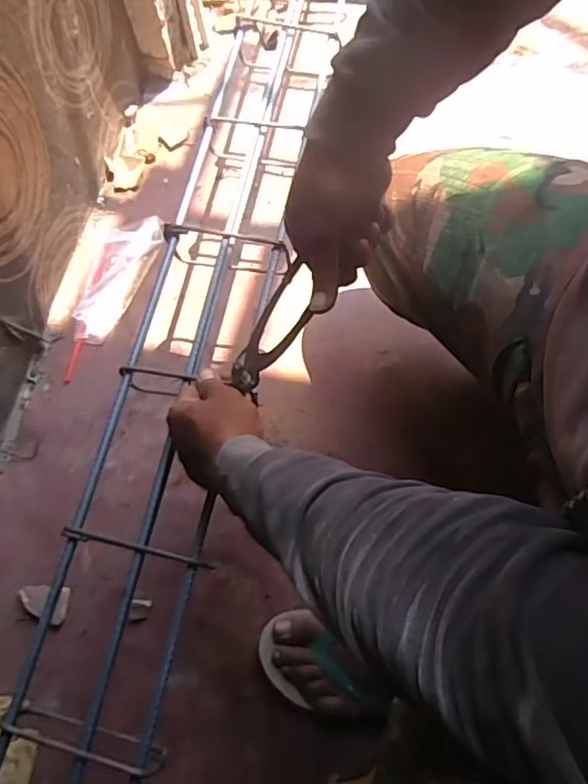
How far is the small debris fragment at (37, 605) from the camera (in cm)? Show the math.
Edges: (17, 595), (70, 595)
Actual size ≈ 6.8 cm
Size in the image = 70 - 17 = 53 px
Focal length ≈ 560 px
Distance from the camera = focal length × actual size / size in the image = 560 × 6.8 / 53 = 71.8 cm
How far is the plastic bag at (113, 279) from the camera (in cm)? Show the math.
Edges: (152, 215), (86, 343)
Actual size ≈ 22.2 cm
Size in the image = √((152 - 86)² + (343 - 215)²) = 144 px
Distance from the camera = focal length × actual size / size in the image = 560 × 22.2 / 144 = 86.3 cm
